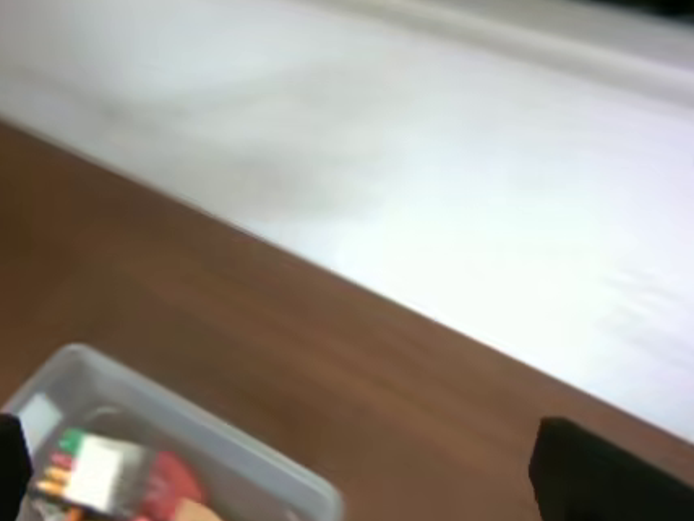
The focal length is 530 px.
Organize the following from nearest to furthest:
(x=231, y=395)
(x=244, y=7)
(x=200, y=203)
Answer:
(x=244, y=7) → (x=231, y=395) → (x=200, y=203)

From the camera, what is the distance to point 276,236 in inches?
28.98

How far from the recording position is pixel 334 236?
0.675m

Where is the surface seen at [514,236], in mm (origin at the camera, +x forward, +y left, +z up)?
(544, -162, 24)

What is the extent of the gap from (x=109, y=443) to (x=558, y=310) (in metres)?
0.489

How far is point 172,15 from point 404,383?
0.492 metres

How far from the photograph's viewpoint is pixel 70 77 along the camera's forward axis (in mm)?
700

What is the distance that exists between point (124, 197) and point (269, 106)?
34.4 cm

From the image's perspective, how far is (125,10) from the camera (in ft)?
1.854

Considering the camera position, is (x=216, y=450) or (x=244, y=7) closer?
(x=244, y=7)

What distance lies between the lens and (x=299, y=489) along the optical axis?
1.635 feet

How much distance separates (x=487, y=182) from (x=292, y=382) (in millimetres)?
313

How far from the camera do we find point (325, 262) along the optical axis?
0.728 m

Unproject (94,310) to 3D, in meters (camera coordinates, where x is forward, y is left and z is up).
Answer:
(0.654, 0.330, -0.066)

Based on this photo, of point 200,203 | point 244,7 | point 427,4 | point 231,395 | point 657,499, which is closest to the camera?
point 657,499

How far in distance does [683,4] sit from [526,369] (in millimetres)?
420

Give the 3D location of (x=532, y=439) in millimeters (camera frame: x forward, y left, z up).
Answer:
(617, -202, -197)

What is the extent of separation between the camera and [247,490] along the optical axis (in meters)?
0.544

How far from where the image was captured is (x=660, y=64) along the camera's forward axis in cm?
37.2

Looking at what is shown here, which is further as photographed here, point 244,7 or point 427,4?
point 244,7

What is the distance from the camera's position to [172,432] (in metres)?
0.560

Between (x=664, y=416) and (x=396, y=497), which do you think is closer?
(x=396, y=497)

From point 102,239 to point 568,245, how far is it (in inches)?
23.46
